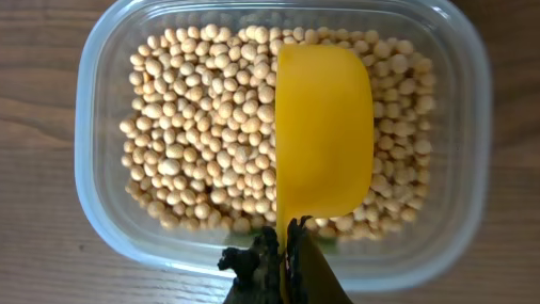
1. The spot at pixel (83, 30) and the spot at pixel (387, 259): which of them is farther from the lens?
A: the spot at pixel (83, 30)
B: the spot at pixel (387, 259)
A
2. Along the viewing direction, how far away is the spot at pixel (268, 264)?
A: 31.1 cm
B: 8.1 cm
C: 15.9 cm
B
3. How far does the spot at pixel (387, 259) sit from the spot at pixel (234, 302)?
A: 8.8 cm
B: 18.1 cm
A
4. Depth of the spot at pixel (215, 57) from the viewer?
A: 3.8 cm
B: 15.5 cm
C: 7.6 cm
B
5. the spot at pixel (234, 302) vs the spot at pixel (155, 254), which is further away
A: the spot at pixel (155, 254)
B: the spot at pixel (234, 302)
A
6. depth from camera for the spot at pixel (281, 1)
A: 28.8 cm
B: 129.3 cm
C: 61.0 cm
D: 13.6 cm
D
